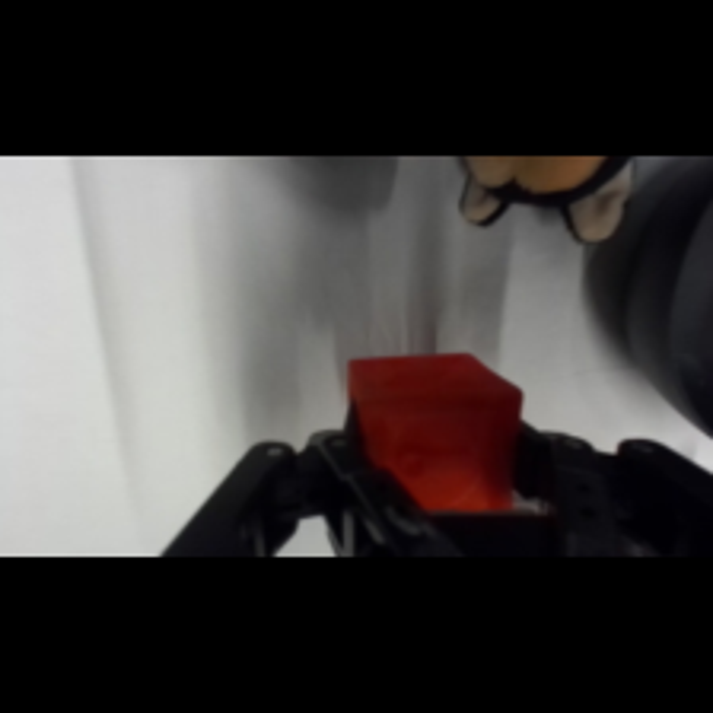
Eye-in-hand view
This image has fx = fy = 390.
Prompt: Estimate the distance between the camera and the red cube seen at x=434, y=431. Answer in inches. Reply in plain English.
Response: The distance from the camera to the red cube seen at x=434, y=431 is 4.9 in.

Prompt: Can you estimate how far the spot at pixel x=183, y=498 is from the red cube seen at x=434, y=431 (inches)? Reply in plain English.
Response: The estimated distance from the spot at pixel x=183, y=498 to the red cube seen at x=434, y=431 is 7.4 in.

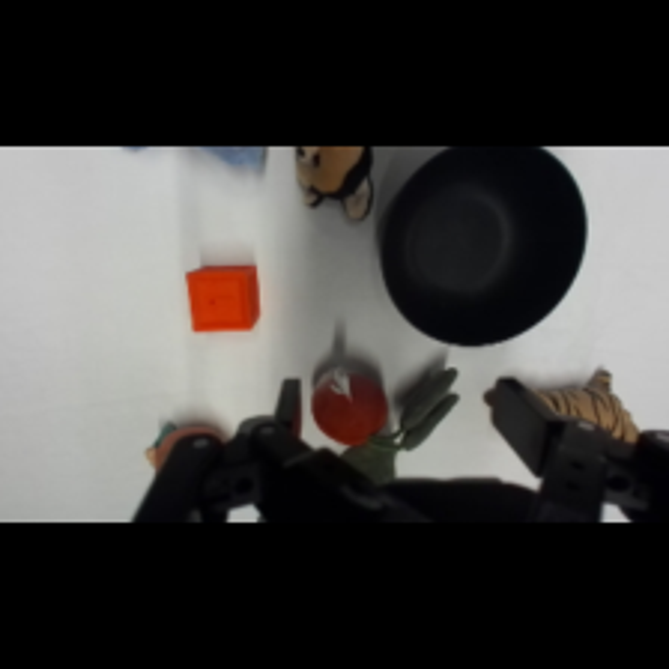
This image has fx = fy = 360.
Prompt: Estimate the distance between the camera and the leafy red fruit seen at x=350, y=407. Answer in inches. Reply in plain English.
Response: The distance from the camera to the leafy red fruit seen at x=350, y=407 is 13.6 in.

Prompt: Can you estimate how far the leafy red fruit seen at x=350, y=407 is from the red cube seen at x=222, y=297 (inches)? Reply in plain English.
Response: The estimated distance from the leafy red fruit seen at x=350, y=407 to the red cube seen at x=222, y=297 is 6.2 in.

